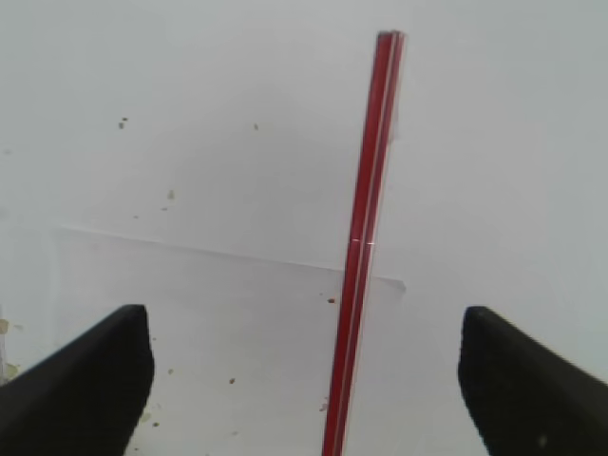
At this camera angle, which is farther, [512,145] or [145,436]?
[145,436]

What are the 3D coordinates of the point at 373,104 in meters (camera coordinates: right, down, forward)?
(0.028, -0.045, 0.191)

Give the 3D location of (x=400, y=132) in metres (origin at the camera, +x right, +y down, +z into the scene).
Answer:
(0.040, -0.034, 0.196)

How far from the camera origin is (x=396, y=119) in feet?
0.636

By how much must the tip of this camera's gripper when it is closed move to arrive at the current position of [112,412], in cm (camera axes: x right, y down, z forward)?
(-4.1, 0.9, -2.1)

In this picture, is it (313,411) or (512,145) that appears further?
(313,411)

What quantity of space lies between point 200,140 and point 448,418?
18.7 cm

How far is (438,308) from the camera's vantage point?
0.222 metres

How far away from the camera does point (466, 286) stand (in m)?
0.220

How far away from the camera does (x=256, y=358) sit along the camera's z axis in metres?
0.223

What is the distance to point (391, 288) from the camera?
0.217 meters

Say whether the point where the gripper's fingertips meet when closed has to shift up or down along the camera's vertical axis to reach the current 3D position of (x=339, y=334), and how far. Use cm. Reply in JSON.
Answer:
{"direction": "down", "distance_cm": 2.5}

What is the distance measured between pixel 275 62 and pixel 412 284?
0.117 m

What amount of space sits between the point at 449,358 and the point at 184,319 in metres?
0.130

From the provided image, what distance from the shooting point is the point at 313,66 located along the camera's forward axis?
0.607ft

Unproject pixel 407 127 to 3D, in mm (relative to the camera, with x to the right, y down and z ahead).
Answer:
(42, -36, 195)

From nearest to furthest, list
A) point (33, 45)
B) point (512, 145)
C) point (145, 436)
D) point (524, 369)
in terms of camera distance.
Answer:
point (524, 369), point (33, 45), point (512, 145), point (145, 436)

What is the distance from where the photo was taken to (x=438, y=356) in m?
0.230

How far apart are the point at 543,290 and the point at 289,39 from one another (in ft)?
0.541

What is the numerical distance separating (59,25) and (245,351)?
0.515 ft

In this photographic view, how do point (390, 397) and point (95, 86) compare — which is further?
point (390, 397)

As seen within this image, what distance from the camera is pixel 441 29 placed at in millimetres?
185

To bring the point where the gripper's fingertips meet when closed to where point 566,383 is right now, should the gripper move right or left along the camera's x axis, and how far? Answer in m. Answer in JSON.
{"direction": "right", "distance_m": 0.045}

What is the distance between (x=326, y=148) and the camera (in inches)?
7.68

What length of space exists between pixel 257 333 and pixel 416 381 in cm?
8.4

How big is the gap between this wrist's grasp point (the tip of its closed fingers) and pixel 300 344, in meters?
0.107

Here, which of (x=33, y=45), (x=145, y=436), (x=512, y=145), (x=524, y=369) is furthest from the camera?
(x=145, y=436)
